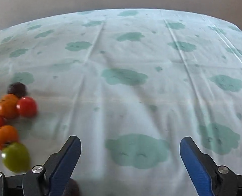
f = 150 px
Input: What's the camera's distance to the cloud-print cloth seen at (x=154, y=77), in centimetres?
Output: around 24.5 centimetres
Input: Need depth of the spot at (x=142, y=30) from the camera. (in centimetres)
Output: around 36.3 centimetres
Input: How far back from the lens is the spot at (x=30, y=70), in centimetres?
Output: around 28.0 centimetres
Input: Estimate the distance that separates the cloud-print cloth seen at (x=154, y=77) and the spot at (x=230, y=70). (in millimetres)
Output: around 170 millimetres
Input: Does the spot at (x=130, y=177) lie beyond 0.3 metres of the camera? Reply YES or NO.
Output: NO
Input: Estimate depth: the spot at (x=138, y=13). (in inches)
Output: around 17.9 inches
